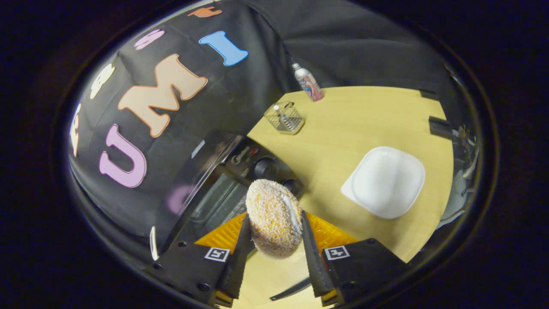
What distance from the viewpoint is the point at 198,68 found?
42.1cm

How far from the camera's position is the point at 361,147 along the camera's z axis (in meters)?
0.286

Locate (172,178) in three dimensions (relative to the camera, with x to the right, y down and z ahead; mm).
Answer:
(-482, 98, 510)

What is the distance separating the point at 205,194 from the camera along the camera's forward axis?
0.161 metres

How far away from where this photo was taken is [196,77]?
43.6cm

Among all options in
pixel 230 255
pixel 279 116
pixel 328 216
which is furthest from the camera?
pixel 279 116

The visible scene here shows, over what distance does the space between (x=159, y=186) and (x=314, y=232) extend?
69.7 cm

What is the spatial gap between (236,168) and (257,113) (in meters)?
0.590

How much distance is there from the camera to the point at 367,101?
368 mm

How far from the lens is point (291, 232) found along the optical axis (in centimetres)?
10.4

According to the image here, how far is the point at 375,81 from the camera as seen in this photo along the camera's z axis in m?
0.568

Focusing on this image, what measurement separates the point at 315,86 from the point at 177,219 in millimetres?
613

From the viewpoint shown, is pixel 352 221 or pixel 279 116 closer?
pixel 352 221

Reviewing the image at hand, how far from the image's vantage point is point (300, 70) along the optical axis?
425mm

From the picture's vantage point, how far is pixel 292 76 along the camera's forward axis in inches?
29.10

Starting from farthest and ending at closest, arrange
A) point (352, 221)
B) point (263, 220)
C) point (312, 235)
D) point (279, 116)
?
point (279, 116), point (352, 221), point (263, 220), point (312, 235)

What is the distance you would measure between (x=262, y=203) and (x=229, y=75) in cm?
68.3

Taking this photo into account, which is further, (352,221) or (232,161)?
(352,221)

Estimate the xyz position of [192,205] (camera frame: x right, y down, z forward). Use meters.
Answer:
(-0.113, 0.070, 0.153)

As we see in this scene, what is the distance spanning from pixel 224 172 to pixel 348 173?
23.8 centimetres

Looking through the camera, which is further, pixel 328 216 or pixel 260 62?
pixel 260 62

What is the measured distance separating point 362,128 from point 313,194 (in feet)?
0.785

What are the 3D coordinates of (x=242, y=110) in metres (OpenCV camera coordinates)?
(-0.173, -0.277, 0.631)
